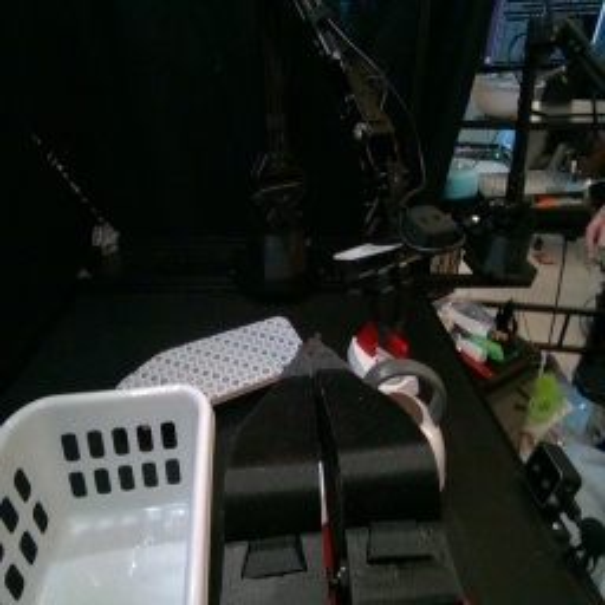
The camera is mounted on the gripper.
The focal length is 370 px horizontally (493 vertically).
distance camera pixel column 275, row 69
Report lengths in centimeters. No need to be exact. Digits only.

65

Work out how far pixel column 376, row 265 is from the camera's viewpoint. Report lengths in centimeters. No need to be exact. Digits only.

51

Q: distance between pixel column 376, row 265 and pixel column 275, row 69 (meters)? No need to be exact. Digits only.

0.35

